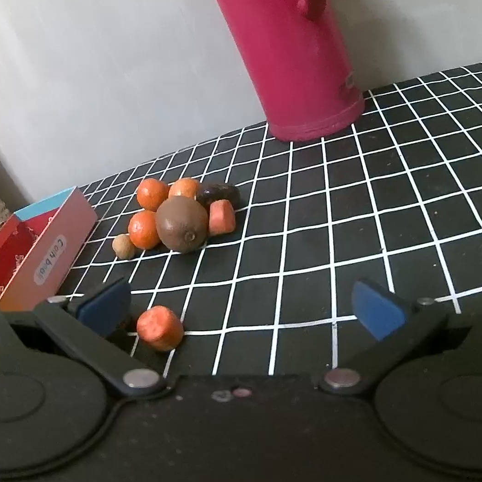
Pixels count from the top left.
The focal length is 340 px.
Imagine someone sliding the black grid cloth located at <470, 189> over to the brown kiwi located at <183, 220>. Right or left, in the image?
left
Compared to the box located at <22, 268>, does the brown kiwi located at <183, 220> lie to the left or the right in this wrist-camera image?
right
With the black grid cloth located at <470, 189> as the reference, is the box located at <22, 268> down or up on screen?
down
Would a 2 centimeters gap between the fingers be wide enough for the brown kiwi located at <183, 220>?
nope
